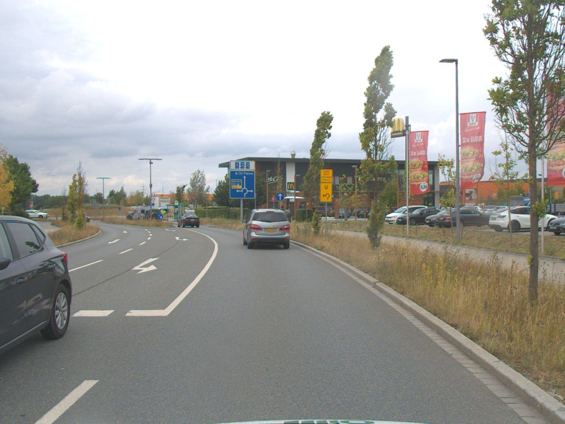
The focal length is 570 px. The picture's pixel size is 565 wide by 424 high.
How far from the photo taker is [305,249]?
23.0 metres

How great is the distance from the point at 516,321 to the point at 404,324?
4.92 feet

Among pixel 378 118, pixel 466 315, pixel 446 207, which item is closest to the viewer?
pixel 466 315

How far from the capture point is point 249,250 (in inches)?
880

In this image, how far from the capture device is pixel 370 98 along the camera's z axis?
18.9m

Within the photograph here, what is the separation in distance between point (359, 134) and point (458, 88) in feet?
21.9

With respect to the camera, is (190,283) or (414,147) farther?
(414,147)

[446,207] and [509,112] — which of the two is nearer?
[509,112]

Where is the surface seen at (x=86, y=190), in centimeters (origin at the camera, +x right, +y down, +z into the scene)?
(-1579, -165, 4635)

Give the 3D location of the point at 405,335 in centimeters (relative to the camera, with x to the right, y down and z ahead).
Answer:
(151, 144, 693)

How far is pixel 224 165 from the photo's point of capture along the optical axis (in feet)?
182

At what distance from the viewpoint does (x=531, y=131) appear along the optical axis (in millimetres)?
7862

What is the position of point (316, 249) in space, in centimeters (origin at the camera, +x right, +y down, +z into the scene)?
(129, 134, 2159)

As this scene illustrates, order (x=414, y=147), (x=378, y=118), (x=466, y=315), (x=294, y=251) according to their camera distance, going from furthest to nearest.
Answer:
(x=414, y=147) → (x=294, y=251) → (x=378, y=118) → (x=466, y=315)

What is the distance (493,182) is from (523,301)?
21214 millimetres

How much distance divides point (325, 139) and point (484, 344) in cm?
2366

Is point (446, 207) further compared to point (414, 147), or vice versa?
point (414, 147)

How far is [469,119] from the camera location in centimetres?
3000

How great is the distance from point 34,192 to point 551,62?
7866 cm

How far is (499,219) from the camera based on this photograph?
36.3 metres

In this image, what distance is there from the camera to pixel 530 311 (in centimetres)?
742

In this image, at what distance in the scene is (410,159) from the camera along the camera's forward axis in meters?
37.6

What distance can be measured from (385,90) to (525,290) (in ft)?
39.3
